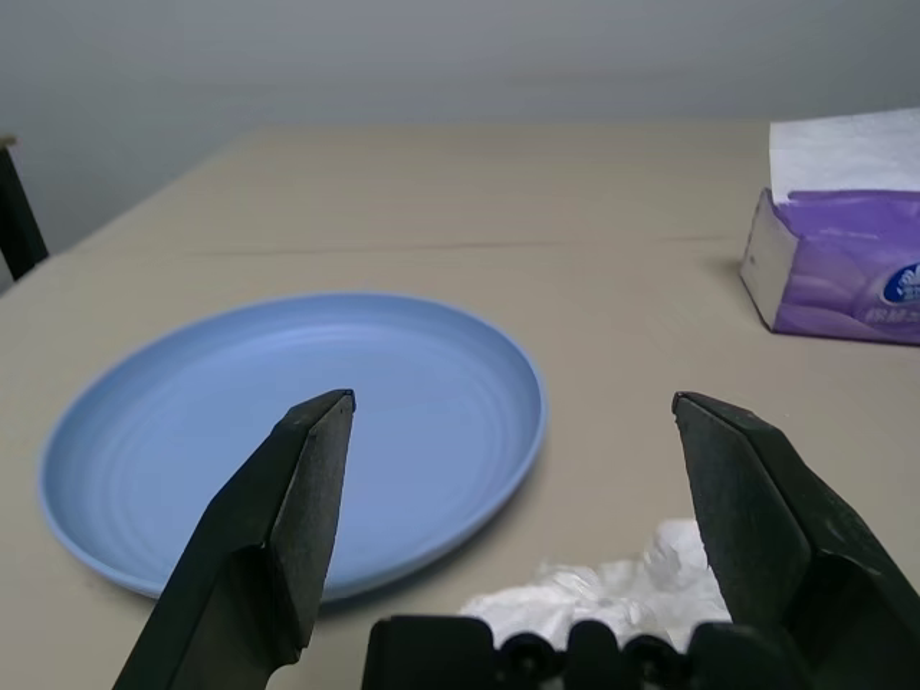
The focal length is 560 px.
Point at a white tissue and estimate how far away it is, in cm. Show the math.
Location: (857, 151)
Opposite edges: (842, 116), (848, 189)
Span in the image = √((848 - 842)² + (189 - 116)²) = 73 px
Actual span ≈ 4.1 cm
Depth = focal length × actual span / span in the image = 560 × 4.1 / 73 = 31.5 cm
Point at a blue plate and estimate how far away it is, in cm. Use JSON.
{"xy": [154, 437], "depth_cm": 22.8}
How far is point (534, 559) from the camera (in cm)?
18.5
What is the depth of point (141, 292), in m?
0.38
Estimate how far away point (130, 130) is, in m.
1.14
